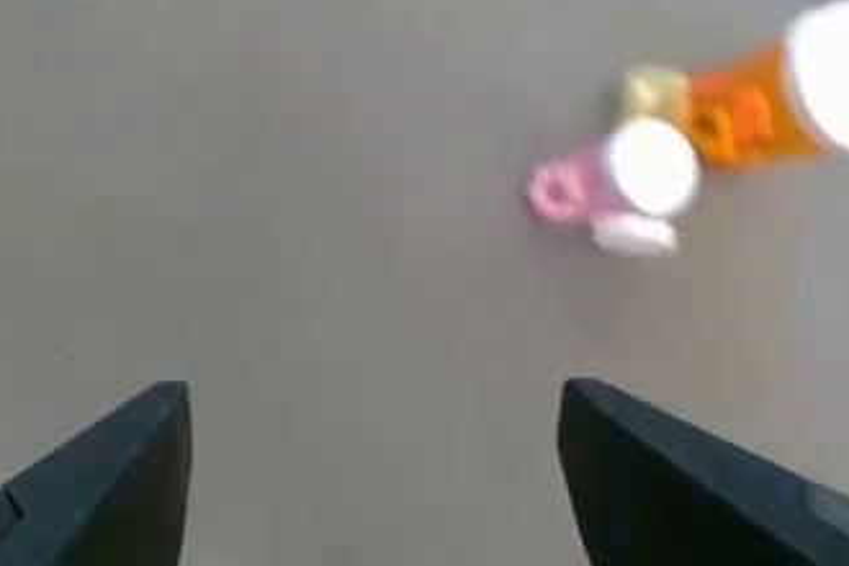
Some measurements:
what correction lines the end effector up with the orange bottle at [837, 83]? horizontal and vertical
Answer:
Right: 146 millimeters, up: 24 millimeters
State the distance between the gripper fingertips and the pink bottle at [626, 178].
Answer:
162 millimeters
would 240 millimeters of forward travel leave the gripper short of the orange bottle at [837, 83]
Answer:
Nope
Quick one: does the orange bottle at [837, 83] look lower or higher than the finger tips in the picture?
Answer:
Higher
